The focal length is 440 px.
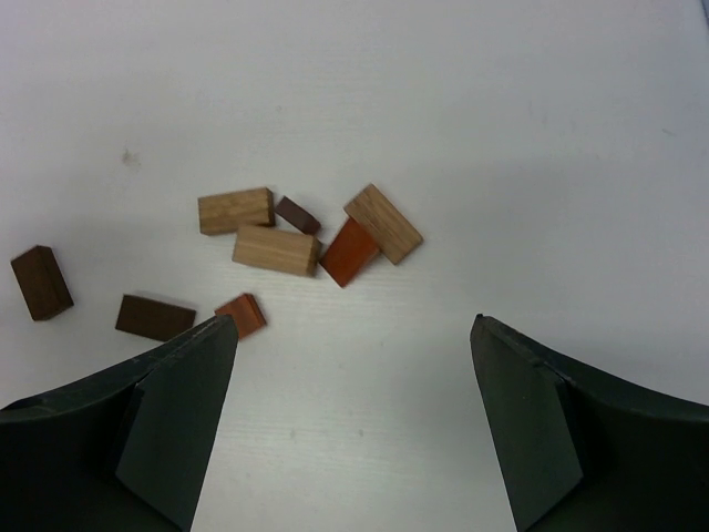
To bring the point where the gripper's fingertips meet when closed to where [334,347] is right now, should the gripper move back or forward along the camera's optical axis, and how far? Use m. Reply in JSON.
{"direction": "forward", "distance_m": 0.188}

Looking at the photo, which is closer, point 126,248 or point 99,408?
point 99,408

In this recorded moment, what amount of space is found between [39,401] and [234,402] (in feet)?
0.927

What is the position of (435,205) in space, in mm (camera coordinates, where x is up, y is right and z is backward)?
(46, 66, -340)

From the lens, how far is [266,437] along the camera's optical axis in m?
0.336

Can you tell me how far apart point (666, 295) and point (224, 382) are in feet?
1.038

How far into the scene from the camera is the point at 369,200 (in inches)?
13.12

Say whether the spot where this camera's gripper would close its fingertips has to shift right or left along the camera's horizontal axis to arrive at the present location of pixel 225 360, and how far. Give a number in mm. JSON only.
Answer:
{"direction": "left", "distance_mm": 40}

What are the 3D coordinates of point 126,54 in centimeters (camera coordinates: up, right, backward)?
(19.2, -20.5, -39.5)

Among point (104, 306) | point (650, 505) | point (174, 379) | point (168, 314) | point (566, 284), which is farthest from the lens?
point (104, 306)

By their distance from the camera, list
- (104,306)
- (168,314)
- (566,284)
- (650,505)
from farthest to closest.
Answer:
(104,306)
(168,314)
(566,284)
(650,505)

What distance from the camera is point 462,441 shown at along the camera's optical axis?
316 millimetres

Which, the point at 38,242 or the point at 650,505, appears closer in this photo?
the point at 650,505

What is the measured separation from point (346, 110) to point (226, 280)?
0.171 metres

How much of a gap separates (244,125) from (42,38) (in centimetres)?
22.8

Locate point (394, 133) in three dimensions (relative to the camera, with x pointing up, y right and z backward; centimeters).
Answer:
(10.5, 3.6, -35.1)

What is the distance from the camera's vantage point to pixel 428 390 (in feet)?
1.063

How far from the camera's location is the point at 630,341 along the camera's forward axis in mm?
308

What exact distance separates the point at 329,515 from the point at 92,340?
241 millimetres

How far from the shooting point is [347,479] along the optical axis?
32.4 centimetres

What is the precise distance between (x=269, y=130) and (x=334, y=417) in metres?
0.238

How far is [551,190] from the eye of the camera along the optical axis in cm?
32.9

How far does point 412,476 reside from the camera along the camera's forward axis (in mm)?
318

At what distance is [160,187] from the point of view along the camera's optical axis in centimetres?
37.4

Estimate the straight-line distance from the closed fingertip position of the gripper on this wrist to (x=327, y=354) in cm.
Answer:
19.5

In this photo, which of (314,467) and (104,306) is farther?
(104,306)

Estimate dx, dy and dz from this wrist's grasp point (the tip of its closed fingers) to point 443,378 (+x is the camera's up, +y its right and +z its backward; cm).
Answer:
(-6.4, 6.9, -17.4)
